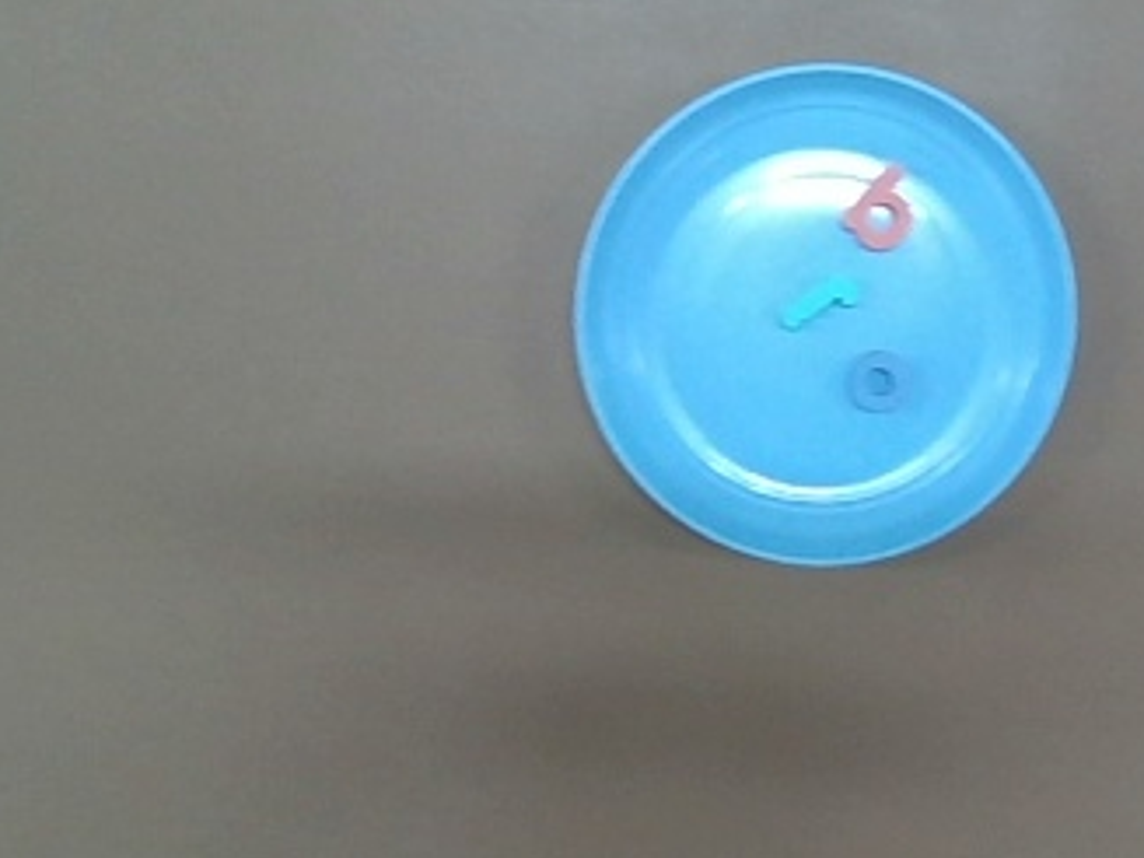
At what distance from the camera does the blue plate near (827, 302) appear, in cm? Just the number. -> 55
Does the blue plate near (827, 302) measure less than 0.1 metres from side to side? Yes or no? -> no
